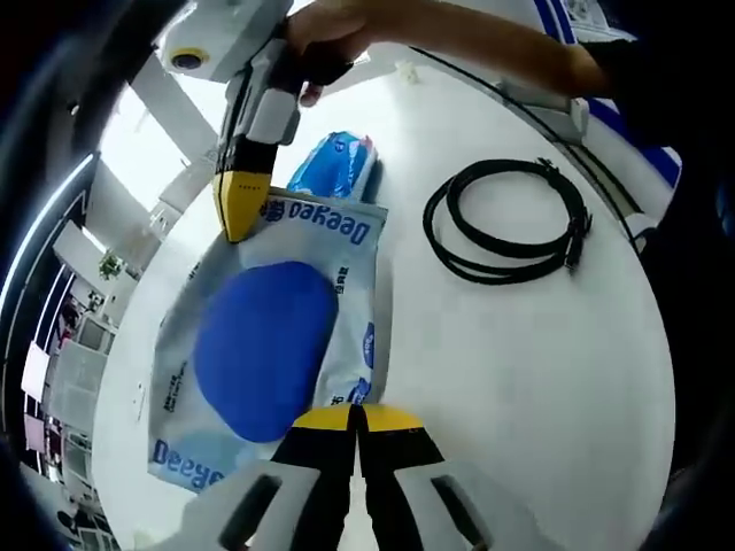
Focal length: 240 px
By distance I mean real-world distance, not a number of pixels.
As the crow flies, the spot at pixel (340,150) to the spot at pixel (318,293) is 8 in.
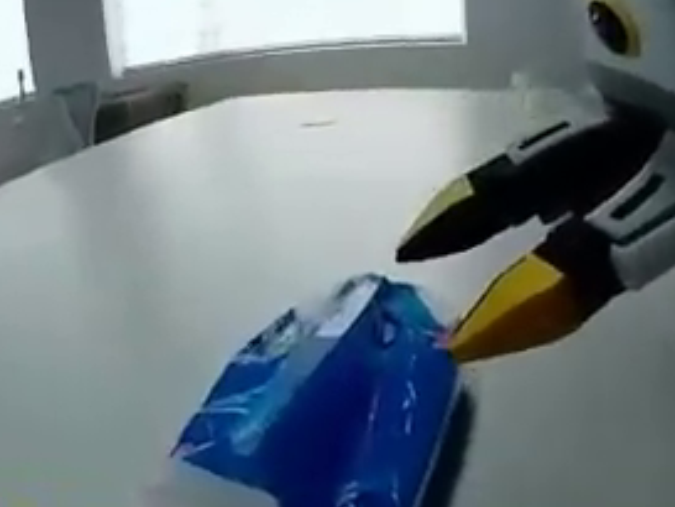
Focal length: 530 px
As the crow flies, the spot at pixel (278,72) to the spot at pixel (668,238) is 89 in.
